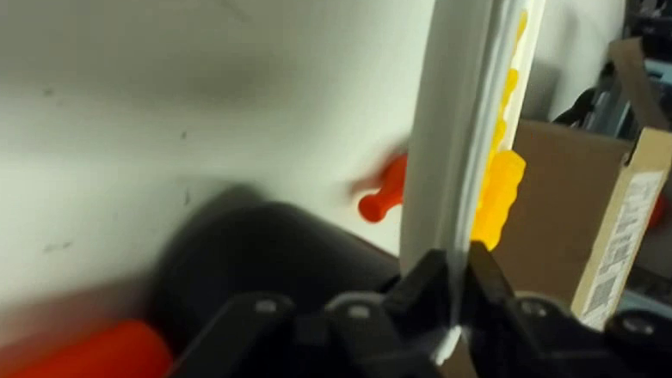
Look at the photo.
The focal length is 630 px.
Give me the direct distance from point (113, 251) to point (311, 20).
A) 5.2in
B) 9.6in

A)

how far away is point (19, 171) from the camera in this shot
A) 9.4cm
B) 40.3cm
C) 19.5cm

C)

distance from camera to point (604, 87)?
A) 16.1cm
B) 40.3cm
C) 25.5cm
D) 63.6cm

D)

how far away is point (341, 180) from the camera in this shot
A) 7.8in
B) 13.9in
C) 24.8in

B)

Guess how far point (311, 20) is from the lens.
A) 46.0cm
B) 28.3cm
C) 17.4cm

B)

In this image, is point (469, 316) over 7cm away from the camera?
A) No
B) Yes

B)

